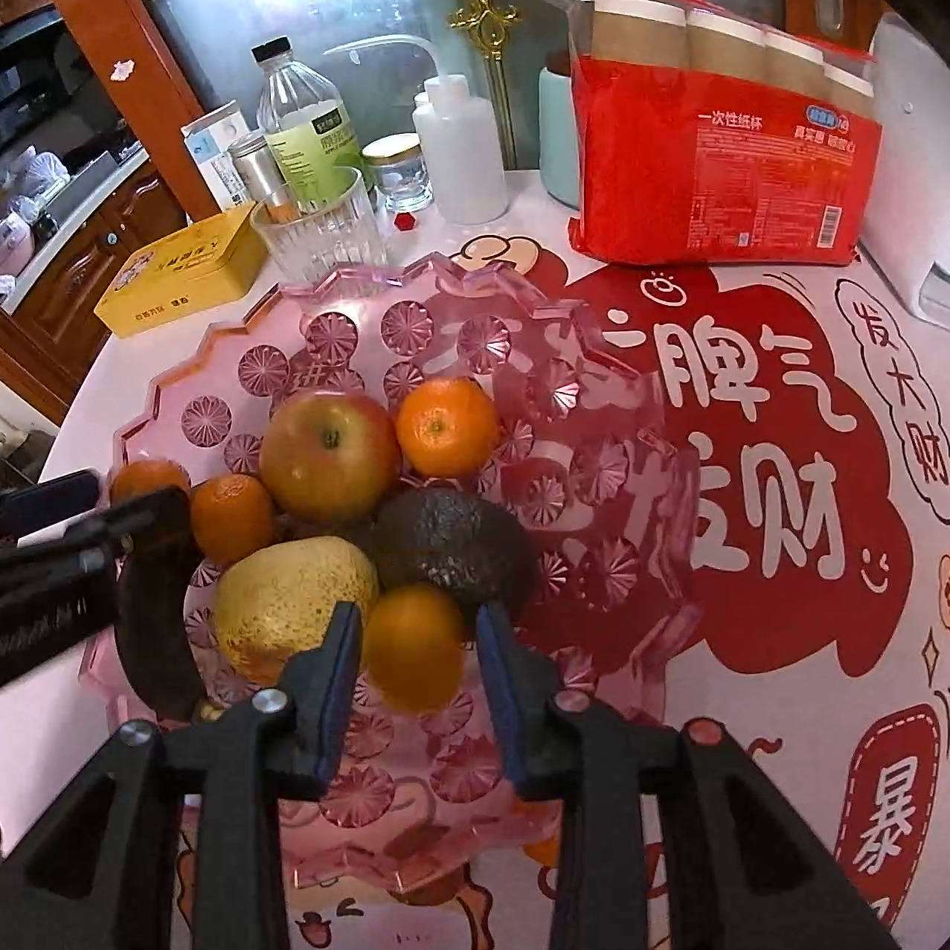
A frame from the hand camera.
If you covered the half of the photo that doesn't show the apple, which half would stay visible, right or left? left
Compared with the spot now at the image centre, does the apple slip out of the picture later or earlier when the camera turns left? later
